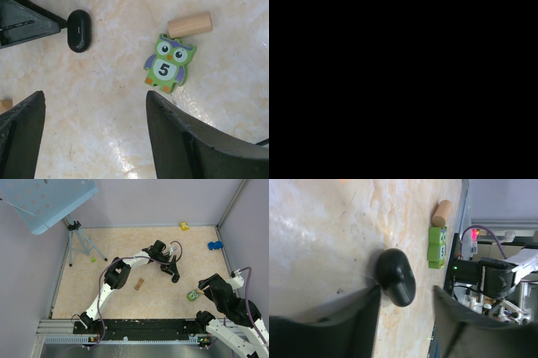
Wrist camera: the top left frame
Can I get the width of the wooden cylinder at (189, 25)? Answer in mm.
23 mm
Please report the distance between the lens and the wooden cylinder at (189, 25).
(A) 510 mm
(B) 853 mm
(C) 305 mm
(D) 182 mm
C
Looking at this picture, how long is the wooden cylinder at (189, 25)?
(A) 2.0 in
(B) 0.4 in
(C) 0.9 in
A
